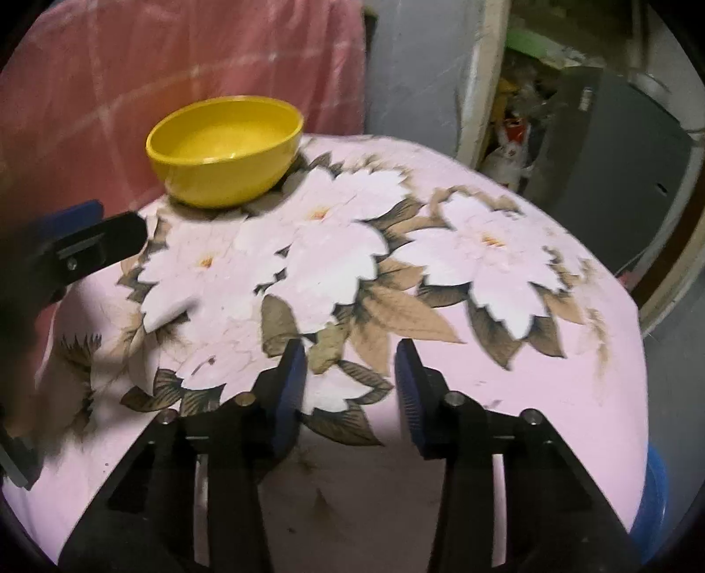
Please tell me whether point (490,165) or point (191,353) is farther from the camera.
1: point (191,353) 2: point (490,165)
2
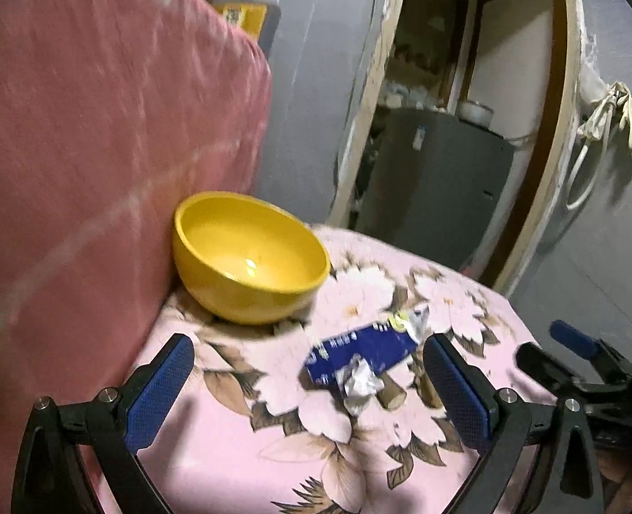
Please tell me whether point (357,416) or point (278,244) is farther from the camera.
1: point (357,416) 2: point (278,244)
2
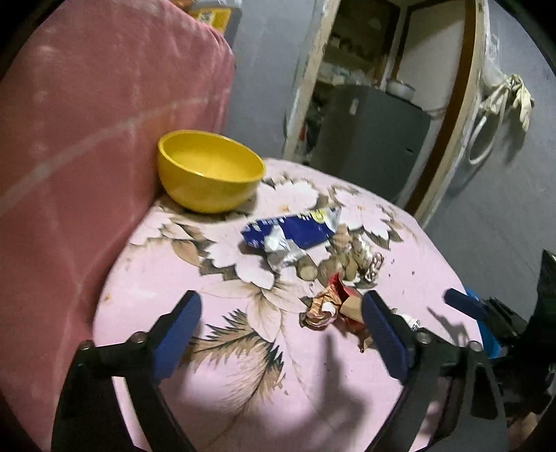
Please tell me whether point (260,204) or point (150,279) is farther from the camera.
1: point (260,204) 2: point (150,279)
1
